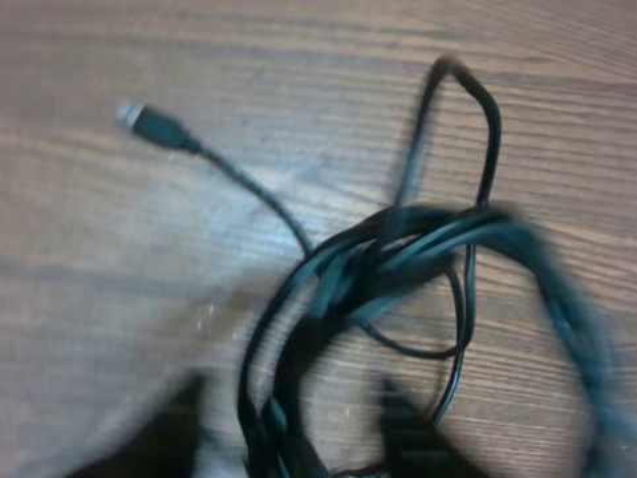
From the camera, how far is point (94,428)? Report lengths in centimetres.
About 21.3 centimetres.

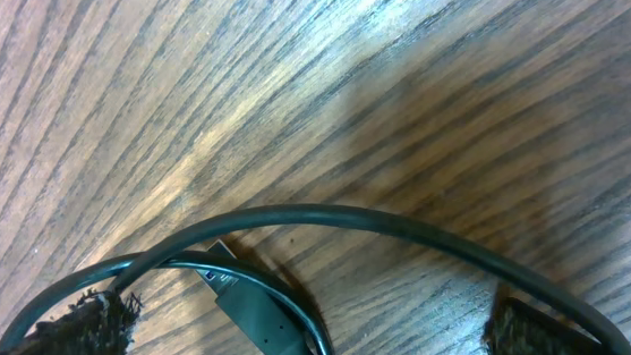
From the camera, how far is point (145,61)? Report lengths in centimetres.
About 10.5 centimetres.

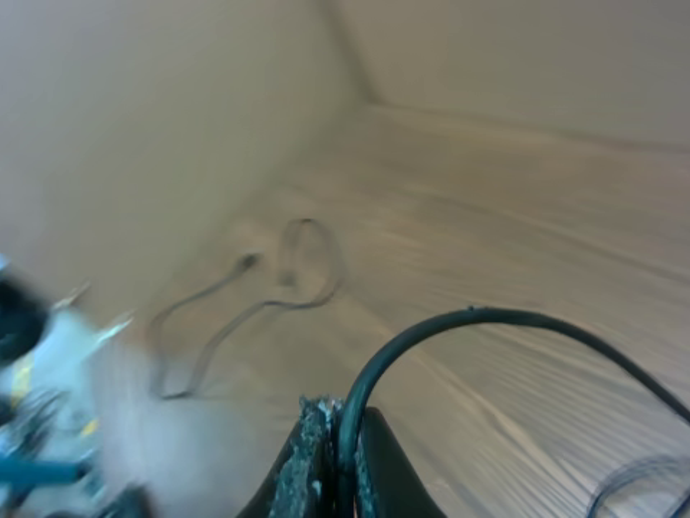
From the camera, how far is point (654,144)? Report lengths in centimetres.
About 54.3 centimetres.

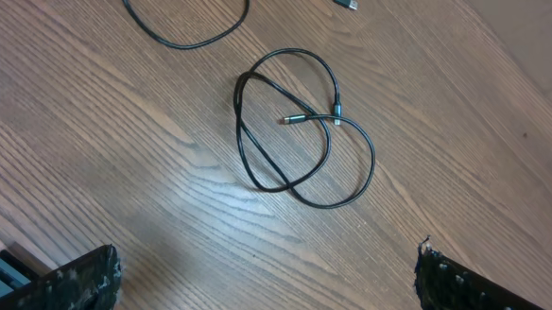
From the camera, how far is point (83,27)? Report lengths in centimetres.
About 34.2 centimetres.

